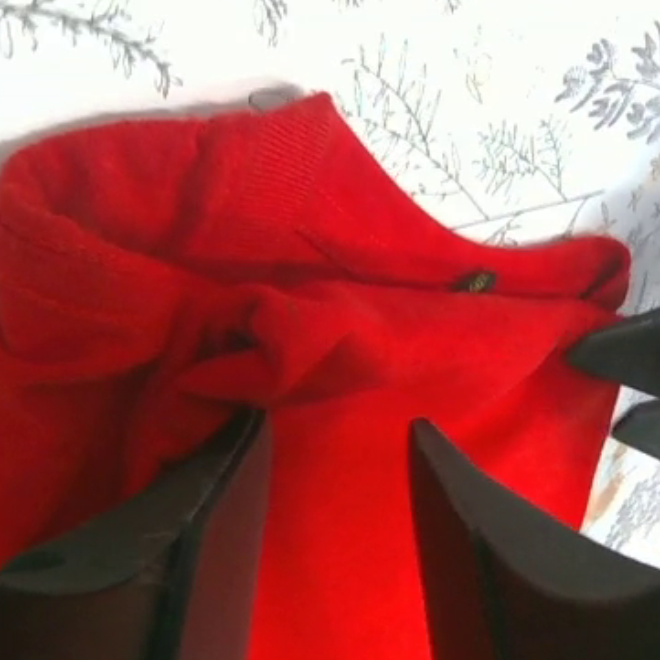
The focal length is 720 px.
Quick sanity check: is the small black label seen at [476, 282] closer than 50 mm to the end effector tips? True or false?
false
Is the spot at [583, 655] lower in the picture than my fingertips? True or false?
true
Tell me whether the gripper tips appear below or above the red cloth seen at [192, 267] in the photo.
below
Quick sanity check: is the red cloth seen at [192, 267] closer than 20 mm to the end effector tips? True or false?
false
